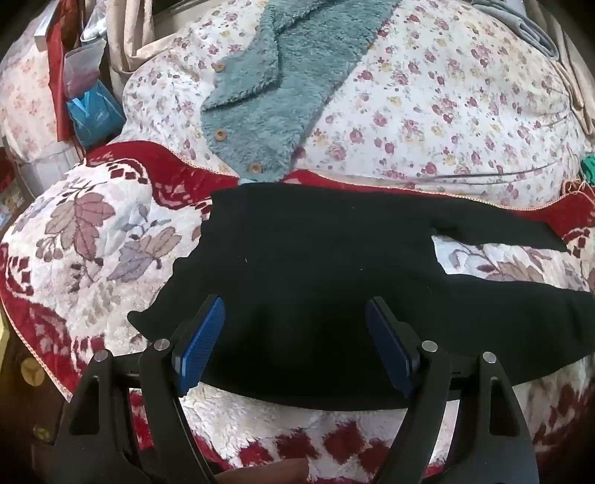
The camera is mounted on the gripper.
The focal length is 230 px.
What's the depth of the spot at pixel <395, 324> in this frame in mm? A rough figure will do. 85 millimeters.
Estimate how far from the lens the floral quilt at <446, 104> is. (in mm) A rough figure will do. 343 millimeters.
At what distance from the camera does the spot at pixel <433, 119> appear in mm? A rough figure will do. 355 millimeters.
